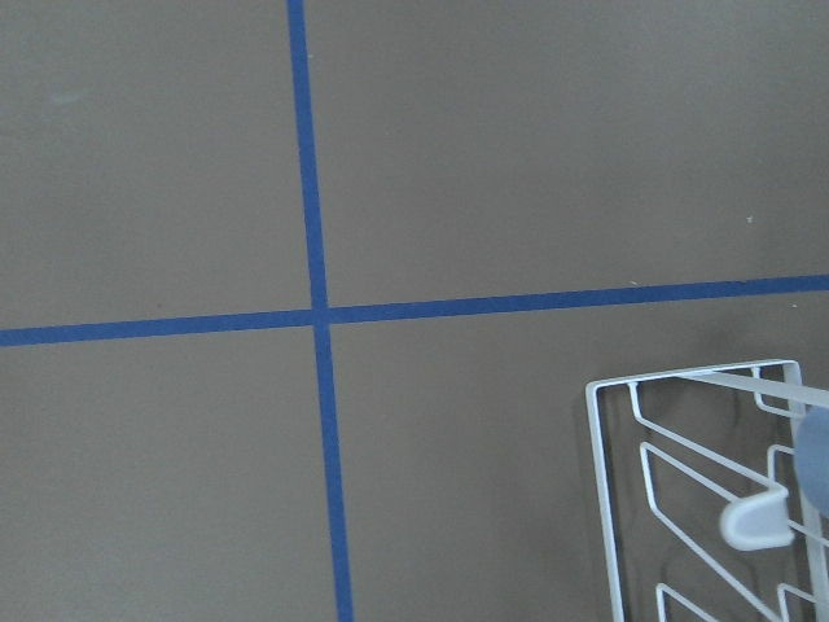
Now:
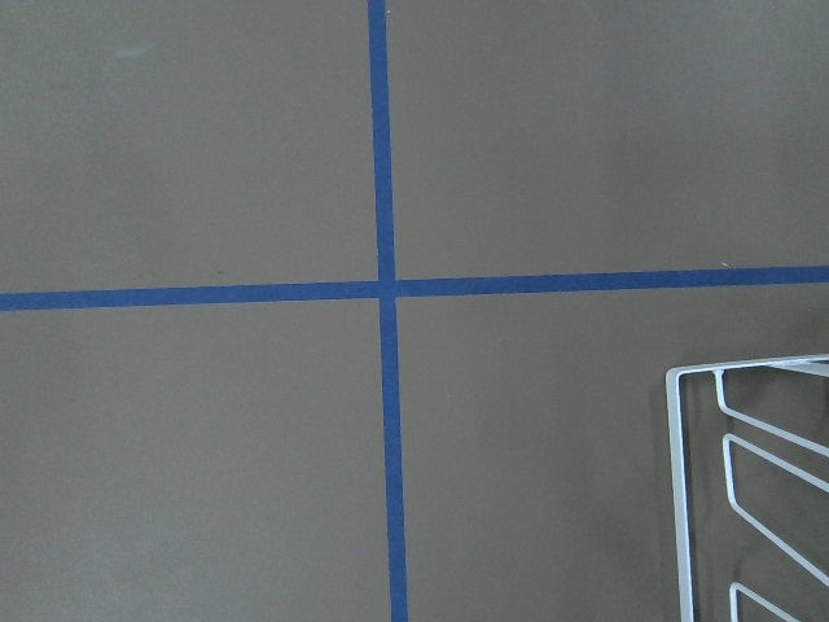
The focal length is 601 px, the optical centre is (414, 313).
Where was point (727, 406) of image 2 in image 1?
[642, 417]
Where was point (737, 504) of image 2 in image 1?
[658, 510]
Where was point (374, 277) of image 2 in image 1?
[308, 306]
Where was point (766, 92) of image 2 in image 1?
[665, 124]
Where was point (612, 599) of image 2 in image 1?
[544, 605]
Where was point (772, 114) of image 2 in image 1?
[672, 144]
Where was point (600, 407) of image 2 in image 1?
[525, 422]
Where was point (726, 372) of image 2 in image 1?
[639, 384]
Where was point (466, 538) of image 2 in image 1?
[404, 553]
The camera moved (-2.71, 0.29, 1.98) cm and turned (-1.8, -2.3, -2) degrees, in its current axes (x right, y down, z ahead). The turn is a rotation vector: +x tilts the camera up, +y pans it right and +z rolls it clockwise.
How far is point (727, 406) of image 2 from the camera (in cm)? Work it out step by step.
Match in image 1: (642, 417)
Lens distortion: small
Without the rotation = (642, 417) rotated by (1.8, 2.3, 2) degrees = (665, 408)
Parallax in x = 665 - 727 = -62 px
Pixels from centre = 665 - 414 = 251 px
Depth = (focal length · move right - pixels from centre · move ahead) / parallax = (601 · (-2.71) - 251 · 1.98) / (-62) = (-1628.71 - 496.98) / (-62) = -2125.69 / (-62) = 34.3 cm
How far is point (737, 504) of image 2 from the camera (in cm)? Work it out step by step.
Match in image 1: (658, 510)
Lens distortion: small
Without the rotation = (658, 510) rotated by (1.8, 2.3, 2) degrees = (677, 501)
Parallax in x = 677 - 737 = -60 px
Pixels from centre = 677 - 414 = 263 px
Depth = (focal length · move right - pixels from centre · move ahead) / parallax = (601 · (-2.71) - 263 · 1.98) / (-60) = (-1628.71 - 520.74) / (-60) = -2149.45 / (-60) = 35.8 cm
